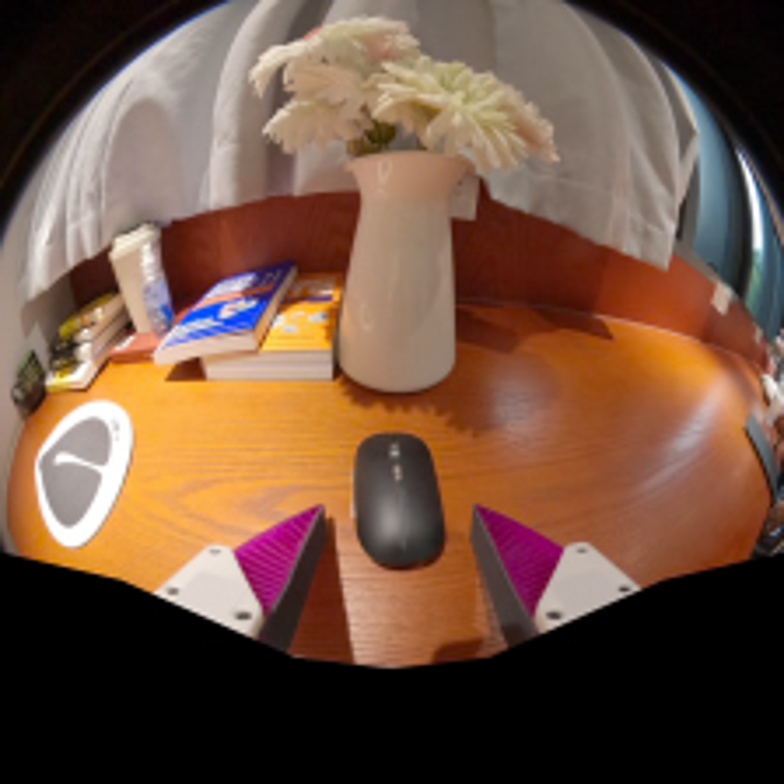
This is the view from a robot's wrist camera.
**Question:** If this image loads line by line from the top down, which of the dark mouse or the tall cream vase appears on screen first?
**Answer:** the tall cream vase

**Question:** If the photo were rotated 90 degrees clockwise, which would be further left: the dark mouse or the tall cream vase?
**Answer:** the dark mouse

